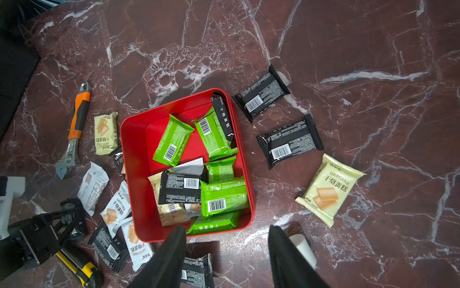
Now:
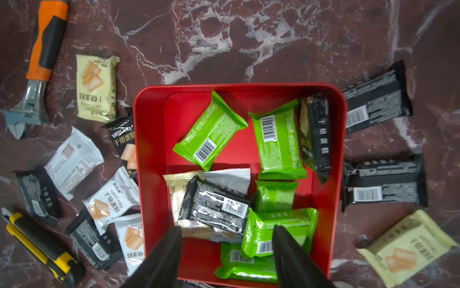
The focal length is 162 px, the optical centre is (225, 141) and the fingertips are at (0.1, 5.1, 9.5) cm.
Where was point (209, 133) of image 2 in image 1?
[171, 140]
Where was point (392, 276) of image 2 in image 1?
[325, 214]
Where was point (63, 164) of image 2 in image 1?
[86, 188]
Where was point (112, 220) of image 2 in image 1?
[119, 223]
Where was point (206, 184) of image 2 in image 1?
[172, 173]
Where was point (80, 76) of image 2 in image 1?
[96, 128]
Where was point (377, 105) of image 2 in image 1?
[265, 92]
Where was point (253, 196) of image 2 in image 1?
[204, 174]
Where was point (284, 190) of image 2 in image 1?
[224, 164]
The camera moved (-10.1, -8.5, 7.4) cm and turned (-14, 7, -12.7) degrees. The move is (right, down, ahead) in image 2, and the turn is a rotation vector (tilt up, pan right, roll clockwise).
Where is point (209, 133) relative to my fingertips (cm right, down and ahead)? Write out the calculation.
In image 1: (171, 140)
Lens distortion: small
With the camera's turn undone = (171, 140) rotated by (14, -7, 12.7) degrees = (151, 83)
Parallax in x = 151 - 209 = -58 px
Pixels from centre = 151 - 225 = -74 px
Depth = (focal length * move right - pixels from centre * move ahead) / parallax = (162 * (-10.1) - (-74) * 7.4) / (-58) = (-1636.2 - (-547.6)) / (-58) = -1088.6 / (-58) = 18.8 cm
Right of the camera = (x - centre x) * depth / focal length = (209 - 225) * 18.8 / 162 = -1.9 cm
Down from the camera = (y - centre y) * depth / focal length = (133 - 141) * 18.8 / 162 = -0.9 cm
From the fingertips = (right, down, depth) - fingertips = (-1.9, -0.9, 18.8) - (0.1, 5.1, 9.5) = (-2.0, -6.0, 9.3) cm
Between the fingers? no
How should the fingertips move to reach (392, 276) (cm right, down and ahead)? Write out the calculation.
In image 1: (325, 214)
Lens distortion: small
With the camera's turn undone = (325, 214) rotated by (14, -7, 12.7) degrees = (281, 183)
Parallax in x = 281 - 392 = -111 px
Pixels from centre = 281 - 225 = 56 px
Depth = (focal length * move right - pixels from centre * move ahead) / parallax = (162 * (-10.1) - 56 * 7.4) / (-111) = (-1636.2 - 414.4) / (-111) = -2050.6 / (-111) = 18.5 cm
Right of the camera: about 19.1 cm
Down from the camera: about 14.4 cm
From the fingertips = (right, down, depth) - fingertips = (19.1, 14.4, 18.5) - (0.1, 5.1, 9.5) = (19.0, 9.3, 9.0) cm
Between the fingers? no
